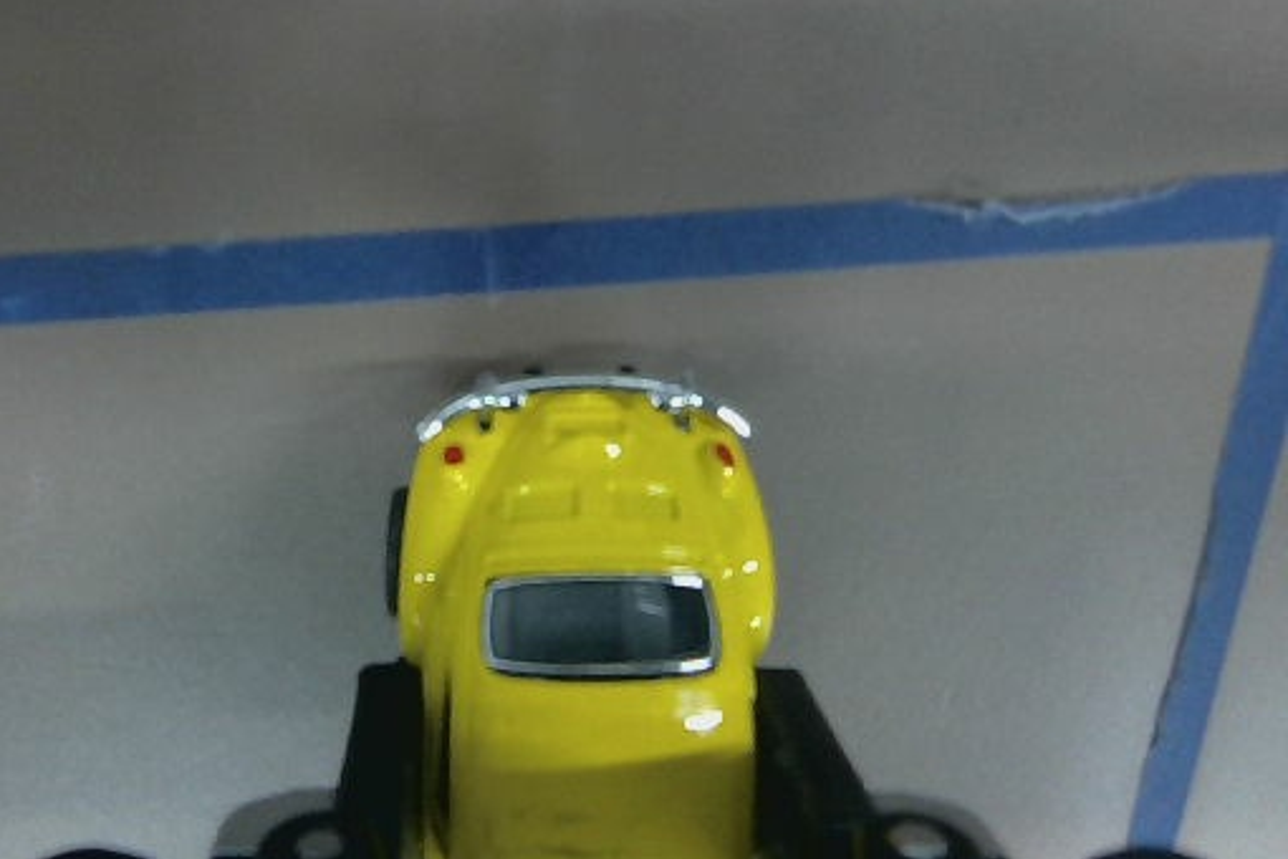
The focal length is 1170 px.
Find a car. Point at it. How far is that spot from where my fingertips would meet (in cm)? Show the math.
Where the fingertips would meet: pixel (577, 738), depth: about 16.0 cm
Car: pixel (584, 592), depth: about 12.9 cm
Ahead = object depth - fingertip depth = 12.9 - 16.0 = -3.1 cm
Right of the fingertips: about -0.2 cm
Down from the fingertips: about -2.7 cm
Total distance = sqrt(ahead^2 + right^2 + down^2) = sqrt((-3.1)^2 + (-0.2)^2 + (-2.7)^2) = 4.1 cm
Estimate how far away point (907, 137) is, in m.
0.168
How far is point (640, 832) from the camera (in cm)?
11.4
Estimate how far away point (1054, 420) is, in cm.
18.8
